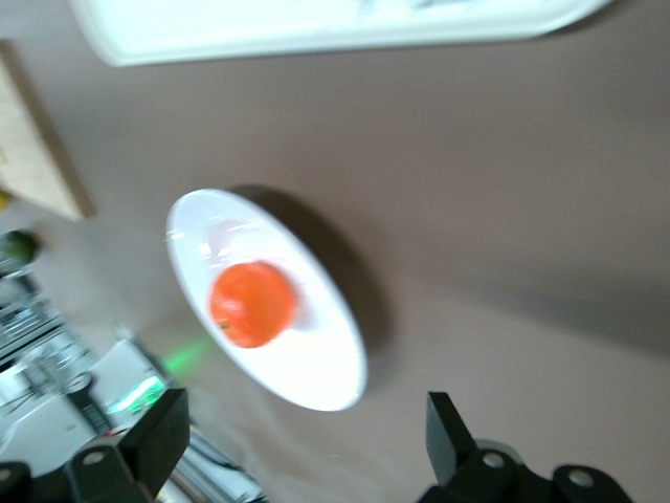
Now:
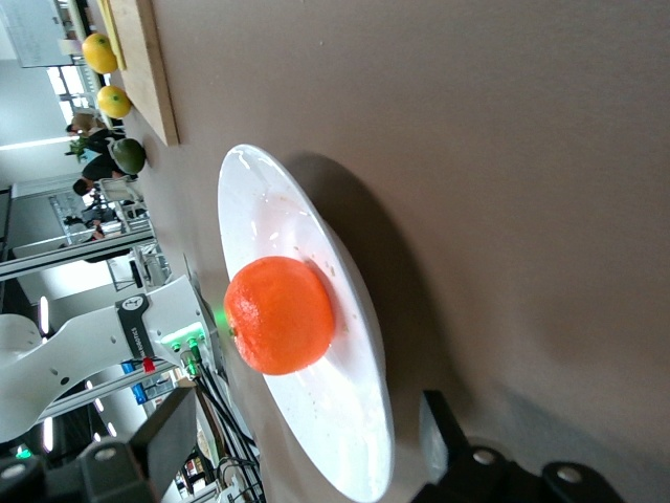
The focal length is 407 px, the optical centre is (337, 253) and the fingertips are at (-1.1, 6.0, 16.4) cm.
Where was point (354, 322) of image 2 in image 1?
[310, 289]
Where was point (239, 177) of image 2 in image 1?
[190, 218]
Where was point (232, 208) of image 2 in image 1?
[186, 244]
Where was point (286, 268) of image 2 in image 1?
[249, 269]
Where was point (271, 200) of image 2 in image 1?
[220, 227]
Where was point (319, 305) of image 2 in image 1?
[279, 287]
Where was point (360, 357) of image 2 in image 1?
[320, 313]
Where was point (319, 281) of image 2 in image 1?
[274, 271]
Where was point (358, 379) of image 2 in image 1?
[324, 328]
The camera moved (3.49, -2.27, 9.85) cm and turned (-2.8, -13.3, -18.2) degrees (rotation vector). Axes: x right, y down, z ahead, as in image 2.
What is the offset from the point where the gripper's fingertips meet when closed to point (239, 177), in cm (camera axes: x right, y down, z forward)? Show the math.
Match in image 1: (190, 218)
Lens distortion: small
Without the rotation = (190, 218) rotated by (2.8, 13.3, 18.2) degrees = (308, 172)
Parallax in x = 308 - 239 = 69 px
Pixels from centre = 308 - 337 = -29 px
Depth = (focal length · move right - pixels from centre · move ahead) / parallax = (407 · 3.49 - (-29) · 9.85) / 69 = (1420.43 - (-285.65)) / 69 = 1706.08 / 69 = 24.7 cm
Right of the camera = (x - centre x) · depth / focal length = (239 - 337) · 24.7 / 407 = -5.9 cm
Down from the camera = (y - centre y) · depth / focal length = (177 - 253) · 24.7 / 407 = -4.6 cm
Offset = (right, down, depth) - fingertips = (-5.9, -4.6, 24.7) - (-1.1, 6.0, 16.4) = (-4.8, -10.6, 8.3) cm
Between the fingers? no
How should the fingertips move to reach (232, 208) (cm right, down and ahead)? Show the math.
Match in image 1: (186, 244)
Lens distortion: small
Without the rotation = (186, 244) rotated by (2.8, 13.3, 18.2) degrees = (297, 195)
Parallax in x = 297 - 232 = 65 px
Pixels from centre = 297 - 337 = -40 px
Depth = (focal length · move right - pixels from centre · move ahead) / parallax = (407 · 3.49 - (-40) · 9.85) / 65 = (1420.43 - (-394)) / 65 = 1814.43 / 65 = 27.9 cm
Right of the camera = (x - centre x) · depth / focal length = (232 - 337) · 27.9 / 407 = -7.2 cm
Down from the camera = (y - centre y) · depth / focal length = (208 - 253) · 27.9 / 407 = -3.1 cm
Offset = (right, down, depth) - fingertips = (-7.2, -3.1, 27.9) - (-1.1, 6.0, 16.4) = (-6.1, -9.1, 11.5) cm
Between the fingers? no
